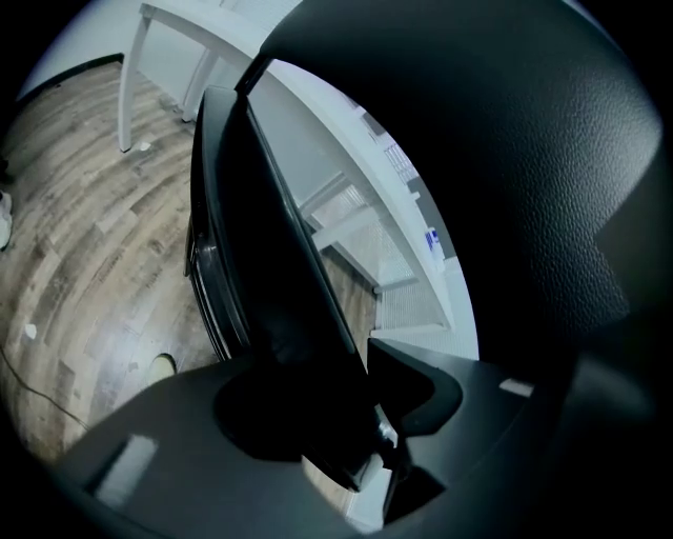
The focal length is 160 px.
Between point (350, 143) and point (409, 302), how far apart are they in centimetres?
149.3

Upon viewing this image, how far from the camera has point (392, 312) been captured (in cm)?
152.7

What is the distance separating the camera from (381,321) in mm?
1544

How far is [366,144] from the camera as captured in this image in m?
0.406

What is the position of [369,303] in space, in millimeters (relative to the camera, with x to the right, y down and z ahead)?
(366, 368, 1603)

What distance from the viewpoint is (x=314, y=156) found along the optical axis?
0.855 meters

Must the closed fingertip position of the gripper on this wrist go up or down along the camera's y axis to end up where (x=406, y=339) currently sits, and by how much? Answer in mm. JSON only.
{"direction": "down", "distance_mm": 582}

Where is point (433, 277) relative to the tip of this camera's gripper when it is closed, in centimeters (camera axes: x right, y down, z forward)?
(42.0, -1.5, 50.6)

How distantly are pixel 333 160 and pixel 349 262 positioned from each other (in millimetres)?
1224

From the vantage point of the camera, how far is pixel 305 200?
1.128 m

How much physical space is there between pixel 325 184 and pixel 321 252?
1.705ft

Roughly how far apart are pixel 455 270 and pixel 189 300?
1.937 metres

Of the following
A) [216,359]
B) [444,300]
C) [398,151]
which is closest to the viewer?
[216,359]

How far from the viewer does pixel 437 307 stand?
770 millimetres

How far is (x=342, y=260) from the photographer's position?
4.781 feet

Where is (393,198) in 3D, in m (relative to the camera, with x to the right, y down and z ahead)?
(0.166, -0.197, 0.407)

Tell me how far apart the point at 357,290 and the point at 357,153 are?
1.290 m

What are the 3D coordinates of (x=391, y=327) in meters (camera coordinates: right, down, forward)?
(0.554, 0.577, 1.428)

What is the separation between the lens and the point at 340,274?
1377 millimetres

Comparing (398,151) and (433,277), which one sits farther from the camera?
(398,151)

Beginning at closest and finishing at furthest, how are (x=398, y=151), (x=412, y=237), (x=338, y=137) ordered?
(x=338, y=137) < (x=412, y=237) < (x=398, y=151)

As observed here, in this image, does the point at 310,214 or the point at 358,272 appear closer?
the point at 310,214

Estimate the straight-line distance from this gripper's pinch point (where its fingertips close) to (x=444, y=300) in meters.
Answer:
0.958

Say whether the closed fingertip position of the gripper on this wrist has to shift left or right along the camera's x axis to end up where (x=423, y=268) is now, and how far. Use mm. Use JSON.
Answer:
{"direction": "right", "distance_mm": 327}

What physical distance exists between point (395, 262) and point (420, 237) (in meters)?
1.033

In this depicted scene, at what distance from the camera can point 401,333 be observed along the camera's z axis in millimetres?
1299

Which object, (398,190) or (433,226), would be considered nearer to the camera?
(398,190)
